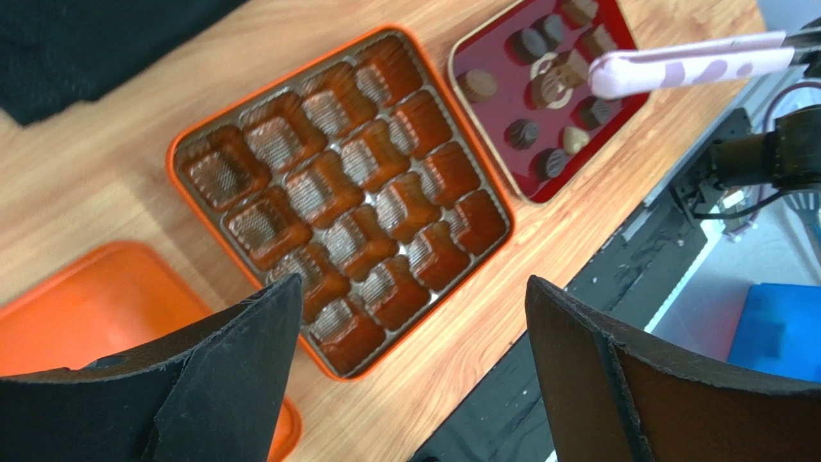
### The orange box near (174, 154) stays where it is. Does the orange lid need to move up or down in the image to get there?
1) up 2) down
1) up

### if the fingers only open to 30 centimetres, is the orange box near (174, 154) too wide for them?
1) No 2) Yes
1) No

